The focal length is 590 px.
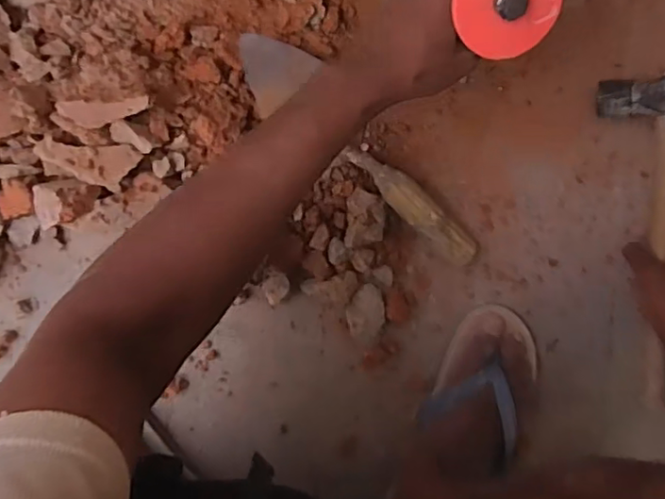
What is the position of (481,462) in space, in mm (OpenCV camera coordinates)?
(151, 206, 589)

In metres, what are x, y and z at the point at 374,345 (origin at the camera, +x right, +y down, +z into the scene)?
(0.049, 0.096, 0.619)

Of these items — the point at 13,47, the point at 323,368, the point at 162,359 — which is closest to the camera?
the point at 162,359

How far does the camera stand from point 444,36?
37.1 cm

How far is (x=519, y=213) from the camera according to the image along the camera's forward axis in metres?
0.592

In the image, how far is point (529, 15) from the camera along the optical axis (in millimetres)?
368

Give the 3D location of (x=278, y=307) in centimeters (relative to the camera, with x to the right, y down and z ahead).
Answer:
(-5.0, 5.6, 62.8)

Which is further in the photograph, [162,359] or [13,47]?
[13,47]

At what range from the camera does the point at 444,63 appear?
38.5cm

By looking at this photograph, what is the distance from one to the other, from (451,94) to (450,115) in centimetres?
2.1

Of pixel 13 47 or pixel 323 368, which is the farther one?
pixel 323 368

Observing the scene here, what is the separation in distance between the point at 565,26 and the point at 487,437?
420 millimetres

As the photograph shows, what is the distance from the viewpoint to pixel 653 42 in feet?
1.810

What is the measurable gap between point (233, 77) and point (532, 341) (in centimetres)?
40.1

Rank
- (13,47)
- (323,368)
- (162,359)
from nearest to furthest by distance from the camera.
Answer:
1. (162,359)
2. (13,47)
3. (323,368)

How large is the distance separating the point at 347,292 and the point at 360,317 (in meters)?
0.028

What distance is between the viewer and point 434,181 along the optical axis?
591 mm

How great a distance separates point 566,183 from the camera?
1.923ft

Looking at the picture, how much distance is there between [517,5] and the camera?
1.154 ft

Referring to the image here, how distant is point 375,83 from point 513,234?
0.287m

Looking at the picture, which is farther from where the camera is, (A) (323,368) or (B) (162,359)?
(A) (323,368)

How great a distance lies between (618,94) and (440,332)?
11.83 inches

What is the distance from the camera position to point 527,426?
613 millimetres
